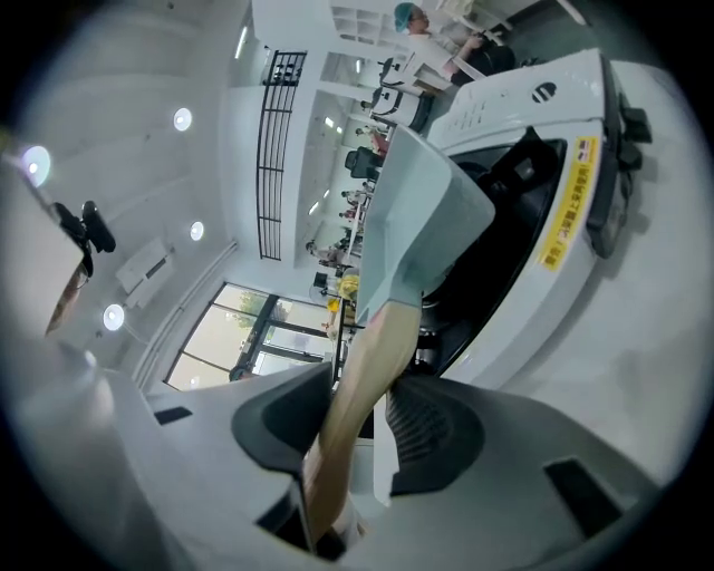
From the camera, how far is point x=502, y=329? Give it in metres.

Point x=502, y=329 sits about 0.079 metres away.

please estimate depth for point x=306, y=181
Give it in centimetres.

406.7 centimetres or so.

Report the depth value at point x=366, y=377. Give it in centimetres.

Estimated at 7.5 centimetres.

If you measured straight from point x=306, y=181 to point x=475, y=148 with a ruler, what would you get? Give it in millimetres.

~4975 millimetres

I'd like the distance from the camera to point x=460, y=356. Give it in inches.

I'd say 4.1 inches.

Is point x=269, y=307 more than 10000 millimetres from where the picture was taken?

Nope.

